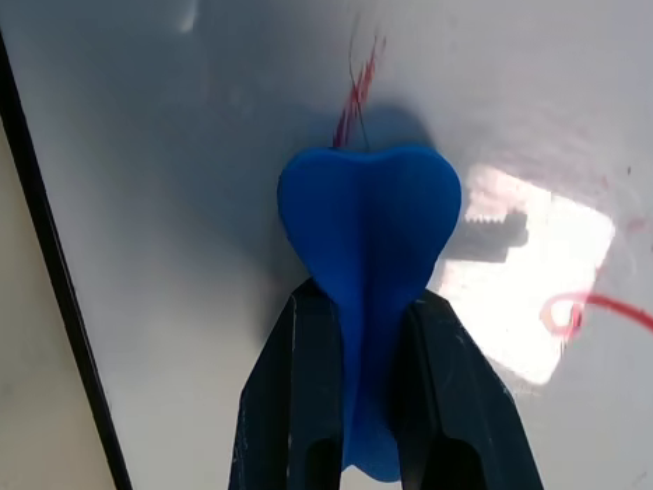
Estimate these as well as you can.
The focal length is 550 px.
the spot at pixel (56, 311) / the blue eraser located at (371, 226) distance ... 0.09 m
Distance (the spot at pixel (273, 168), the spot at pixel (27, 18)) ... 0.06 m
true distance the spot at pixel (330, 458) to the spot at pixel (617, 72) ... 0.09 m
the spot at pixel (27, 18) or the spot at pixel (330, 458) in front ... the spot at pixel (330, 458)
the spot at pixel (273, 168) distance to camera ... 0.12 m
measured depth of the blue eraser located at (371, 226) ... 0.10 m
